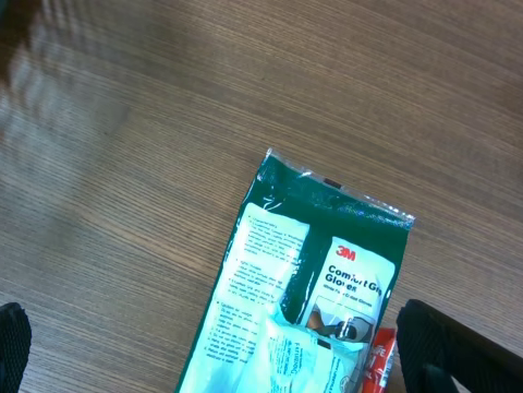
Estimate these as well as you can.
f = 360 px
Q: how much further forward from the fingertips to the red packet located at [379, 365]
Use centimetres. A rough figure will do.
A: 10
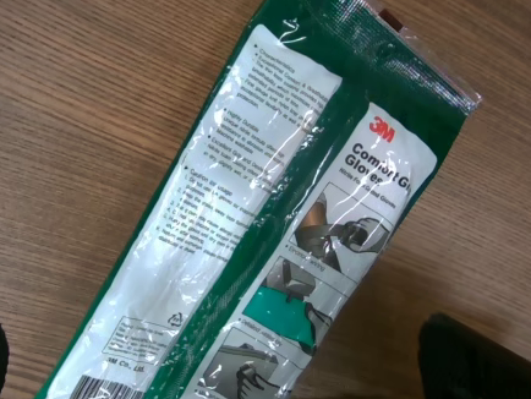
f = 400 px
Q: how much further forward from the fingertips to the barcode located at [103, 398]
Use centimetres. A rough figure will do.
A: 7
